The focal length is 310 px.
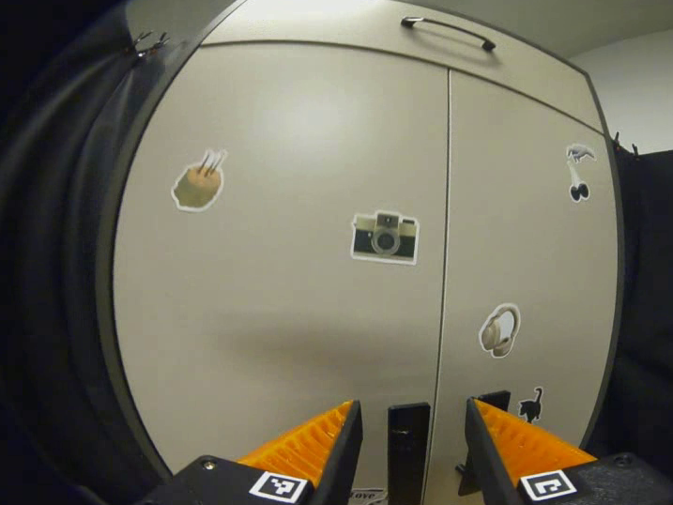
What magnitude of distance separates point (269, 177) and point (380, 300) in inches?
4.96

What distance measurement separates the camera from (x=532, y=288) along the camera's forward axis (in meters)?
0.223

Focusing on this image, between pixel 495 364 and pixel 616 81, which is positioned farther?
pixel 616 81

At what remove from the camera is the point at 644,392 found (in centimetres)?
44.9

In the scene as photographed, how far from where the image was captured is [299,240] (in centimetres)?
20.3

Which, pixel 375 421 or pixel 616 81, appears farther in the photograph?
pixel 616 81

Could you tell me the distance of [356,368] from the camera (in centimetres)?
19.6

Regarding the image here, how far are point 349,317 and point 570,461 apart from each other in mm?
163

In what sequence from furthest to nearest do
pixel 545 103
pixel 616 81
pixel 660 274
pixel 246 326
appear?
pixel 616 81
pixel 660 274
pixel 545 103
pixel 246 326

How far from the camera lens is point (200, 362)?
18.2 centimetres

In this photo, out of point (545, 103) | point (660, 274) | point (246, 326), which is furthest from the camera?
point (660, 274)

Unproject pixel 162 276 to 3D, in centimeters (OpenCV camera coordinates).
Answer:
(-12.3, 1.6, 18.5)

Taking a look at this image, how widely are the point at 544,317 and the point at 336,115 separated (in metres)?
0.274

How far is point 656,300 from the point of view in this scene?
0.507 metres

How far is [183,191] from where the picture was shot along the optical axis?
0.195m

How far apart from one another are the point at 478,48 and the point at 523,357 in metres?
0.403

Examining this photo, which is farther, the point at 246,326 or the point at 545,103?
the point at 545,103

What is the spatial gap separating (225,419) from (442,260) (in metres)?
0.213

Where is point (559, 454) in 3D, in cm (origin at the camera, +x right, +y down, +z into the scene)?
(7.3, 8.3, 6.1)

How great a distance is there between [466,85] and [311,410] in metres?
0.359

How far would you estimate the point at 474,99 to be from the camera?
24.1 centimetres

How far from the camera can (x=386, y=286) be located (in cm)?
20.6

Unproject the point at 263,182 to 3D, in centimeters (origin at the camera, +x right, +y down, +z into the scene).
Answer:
(-5.4, -5.6, 20.5)
